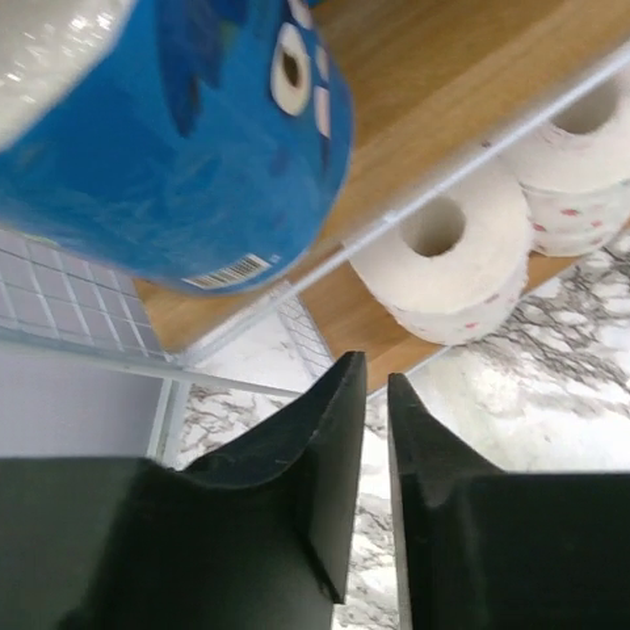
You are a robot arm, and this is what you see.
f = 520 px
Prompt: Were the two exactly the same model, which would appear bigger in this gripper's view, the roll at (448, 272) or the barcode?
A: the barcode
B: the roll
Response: A

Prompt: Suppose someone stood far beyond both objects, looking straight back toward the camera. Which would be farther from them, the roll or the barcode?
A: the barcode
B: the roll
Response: A

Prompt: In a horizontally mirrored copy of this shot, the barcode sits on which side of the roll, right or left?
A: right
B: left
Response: A

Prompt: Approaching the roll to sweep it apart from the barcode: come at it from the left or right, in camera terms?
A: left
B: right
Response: A

